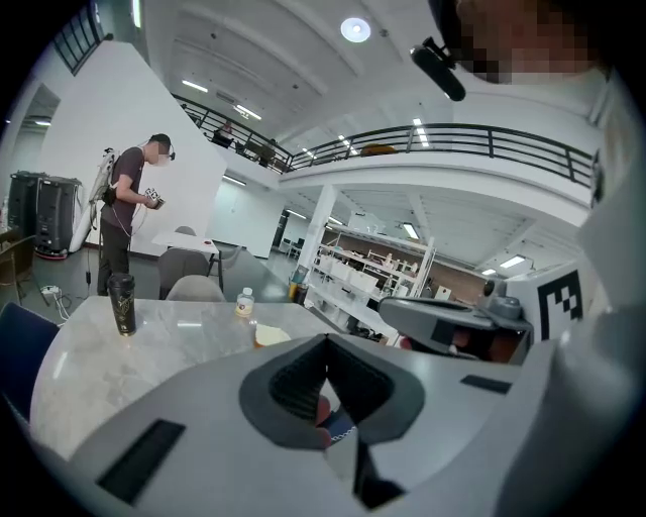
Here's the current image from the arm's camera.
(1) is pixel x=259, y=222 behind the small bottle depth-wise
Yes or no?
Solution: yes
